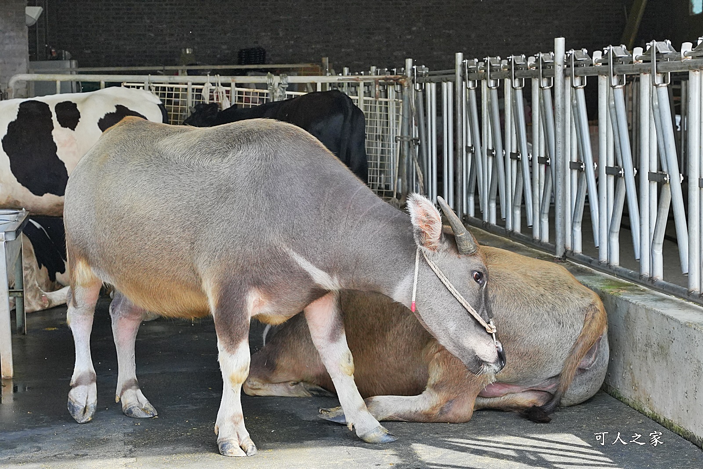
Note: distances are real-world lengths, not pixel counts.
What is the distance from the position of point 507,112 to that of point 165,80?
3.59 metres

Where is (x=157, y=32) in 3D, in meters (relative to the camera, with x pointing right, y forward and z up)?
(-4.67, 19.91, 4.88)

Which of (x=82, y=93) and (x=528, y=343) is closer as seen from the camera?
(x=528, y=343)

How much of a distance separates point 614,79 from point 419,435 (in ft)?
7.31

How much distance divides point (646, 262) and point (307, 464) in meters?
2.17

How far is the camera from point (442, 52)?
810 inches

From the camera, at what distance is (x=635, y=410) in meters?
4.19

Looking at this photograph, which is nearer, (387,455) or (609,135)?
(387,455)

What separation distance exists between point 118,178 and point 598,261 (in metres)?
2.82

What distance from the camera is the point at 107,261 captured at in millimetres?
4066

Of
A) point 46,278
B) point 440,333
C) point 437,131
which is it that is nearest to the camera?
point 440,333

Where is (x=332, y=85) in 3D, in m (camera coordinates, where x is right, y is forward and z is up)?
(-0.23, 9.85, 1.78)

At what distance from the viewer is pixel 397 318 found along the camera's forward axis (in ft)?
14.3

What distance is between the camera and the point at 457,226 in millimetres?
3424

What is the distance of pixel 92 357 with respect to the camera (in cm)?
536

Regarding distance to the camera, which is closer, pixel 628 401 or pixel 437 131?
pixel 628 401

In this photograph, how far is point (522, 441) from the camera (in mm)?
3785

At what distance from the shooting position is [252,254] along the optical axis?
3598 mm

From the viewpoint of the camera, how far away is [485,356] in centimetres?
343

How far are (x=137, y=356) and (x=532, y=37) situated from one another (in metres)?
17.3

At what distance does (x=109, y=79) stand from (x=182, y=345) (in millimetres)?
3581

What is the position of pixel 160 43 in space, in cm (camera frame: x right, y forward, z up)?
(-462, 1995, 462)

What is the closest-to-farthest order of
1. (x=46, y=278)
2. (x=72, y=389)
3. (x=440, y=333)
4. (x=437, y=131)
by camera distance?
(x=440, y=333) < (x=72, y=389) < (x=46, y=278) < (x=437, y=131)
